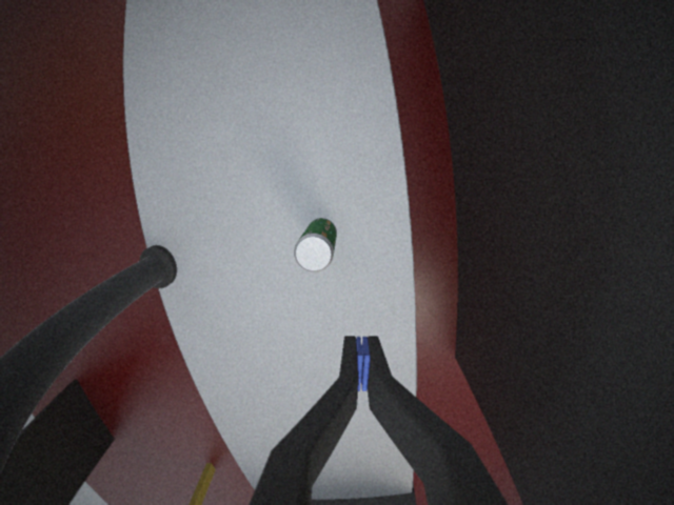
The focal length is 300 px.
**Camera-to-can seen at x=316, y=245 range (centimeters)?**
38.6cm.

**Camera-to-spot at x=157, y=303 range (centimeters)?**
143.1cm.

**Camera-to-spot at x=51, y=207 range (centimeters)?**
130.1cm.

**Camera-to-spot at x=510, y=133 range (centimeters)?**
66.8cm.

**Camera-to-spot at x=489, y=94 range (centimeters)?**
72.4cm.

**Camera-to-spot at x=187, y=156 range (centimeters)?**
48.7cm.

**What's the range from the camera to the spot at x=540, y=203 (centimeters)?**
59.2cm.

